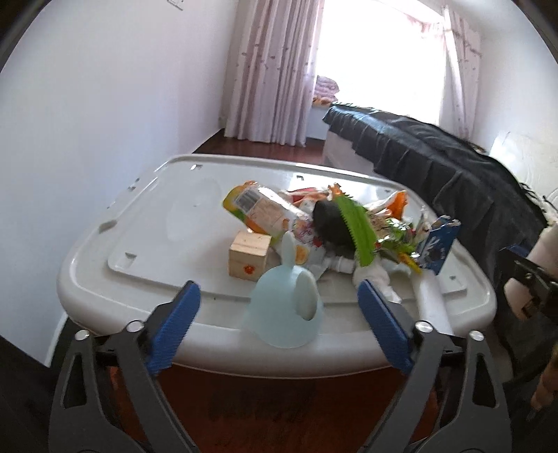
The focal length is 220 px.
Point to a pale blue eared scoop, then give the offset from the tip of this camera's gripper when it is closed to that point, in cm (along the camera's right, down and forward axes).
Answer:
(286, 310), offset (0.4, 2.5, 1.3)

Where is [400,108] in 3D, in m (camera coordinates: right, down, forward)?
(1.675, -1.646, 2.317)

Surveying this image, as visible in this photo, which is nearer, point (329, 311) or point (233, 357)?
point (233, 357)

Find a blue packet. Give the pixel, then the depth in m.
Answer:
(437, 244), 0.225 m

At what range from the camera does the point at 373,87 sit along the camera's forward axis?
2117mm

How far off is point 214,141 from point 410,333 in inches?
78.14

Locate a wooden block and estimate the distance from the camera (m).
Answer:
(249, 256), 0.196 m

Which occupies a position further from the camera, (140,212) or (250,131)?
(250,131)

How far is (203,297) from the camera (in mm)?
188

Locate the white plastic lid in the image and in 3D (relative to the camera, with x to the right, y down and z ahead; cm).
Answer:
(140, 244), at (-17.3, 2.2, 22.2)

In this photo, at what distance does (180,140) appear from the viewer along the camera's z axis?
107.2cm

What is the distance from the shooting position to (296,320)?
0.474 ft

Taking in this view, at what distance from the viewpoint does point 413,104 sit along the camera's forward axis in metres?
2.25

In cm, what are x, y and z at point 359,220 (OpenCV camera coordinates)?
(8.1, -0.6, 21.2)

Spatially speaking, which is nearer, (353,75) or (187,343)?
(187,343)

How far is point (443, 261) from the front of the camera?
233 millimetres

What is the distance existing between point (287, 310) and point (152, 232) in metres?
0.21

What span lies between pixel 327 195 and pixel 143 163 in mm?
775

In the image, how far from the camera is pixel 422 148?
503 millimetres

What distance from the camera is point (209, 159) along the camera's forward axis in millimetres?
471

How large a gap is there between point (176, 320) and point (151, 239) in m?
0.20
